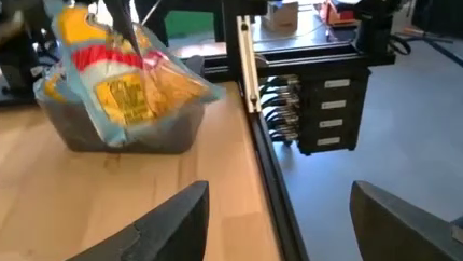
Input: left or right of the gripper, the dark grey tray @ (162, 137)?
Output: For the dark grey tray @ (162, 137), it's left.
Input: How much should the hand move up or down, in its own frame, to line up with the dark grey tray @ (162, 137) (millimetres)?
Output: The gripper should go 99 millimetres down.
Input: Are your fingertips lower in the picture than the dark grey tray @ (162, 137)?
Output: Yes.
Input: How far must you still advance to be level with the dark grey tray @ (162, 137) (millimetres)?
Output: 312 millimetres forward.
